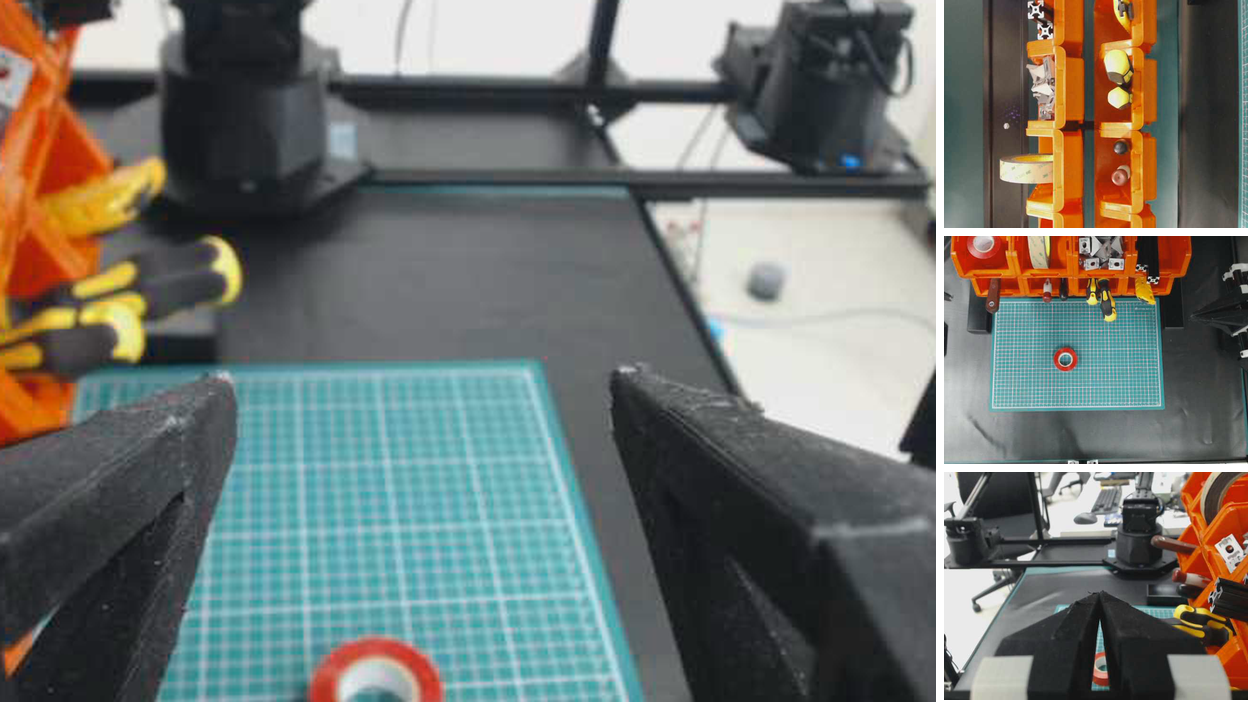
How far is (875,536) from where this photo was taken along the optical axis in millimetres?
95

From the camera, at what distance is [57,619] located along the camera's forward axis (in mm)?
129

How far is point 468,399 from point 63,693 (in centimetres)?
55.5

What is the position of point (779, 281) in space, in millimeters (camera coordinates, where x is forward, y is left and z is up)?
(2168, -621, 137)

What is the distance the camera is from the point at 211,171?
80.0 cm

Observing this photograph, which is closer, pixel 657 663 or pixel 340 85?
pixel 657 663

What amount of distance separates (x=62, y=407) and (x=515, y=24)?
1.879m

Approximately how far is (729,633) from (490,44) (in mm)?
2140

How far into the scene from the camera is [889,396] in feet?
6.428

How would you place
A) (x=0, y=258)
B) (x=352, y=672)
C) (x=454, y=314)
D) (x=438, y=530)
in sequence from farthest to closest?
(x=454, y=314)
(x=438, y=530)
(x=352, y=672)
(x=0, y=258)

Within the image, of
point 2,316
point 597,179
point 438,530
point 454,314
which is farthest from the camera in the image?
point 597,179

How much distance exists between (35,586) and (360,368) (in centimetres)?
59.2

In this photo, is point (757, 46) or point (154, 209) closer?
point (154, 209)

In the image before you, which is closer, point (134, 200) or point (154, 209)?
point (134, 200)

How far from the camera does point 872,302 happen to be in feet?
7.203

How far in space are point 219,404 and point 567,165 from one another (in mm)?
797

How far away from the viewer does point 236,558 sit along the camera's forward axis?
1.829 feet

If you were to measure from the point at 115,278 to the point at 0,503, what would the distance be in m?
0.348

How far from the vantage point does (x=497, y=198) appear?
865 mm

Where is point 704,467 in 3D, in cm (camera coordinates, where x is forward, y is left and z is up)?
(12.5, -2.7, -1.3)

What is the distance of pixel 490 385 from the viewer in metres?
0.688

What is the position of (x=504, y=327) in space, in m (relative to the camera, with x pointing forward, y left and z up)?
(0.736, -0.025, 0.016)

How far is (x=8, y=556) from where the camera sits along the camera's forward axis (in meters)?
0.091
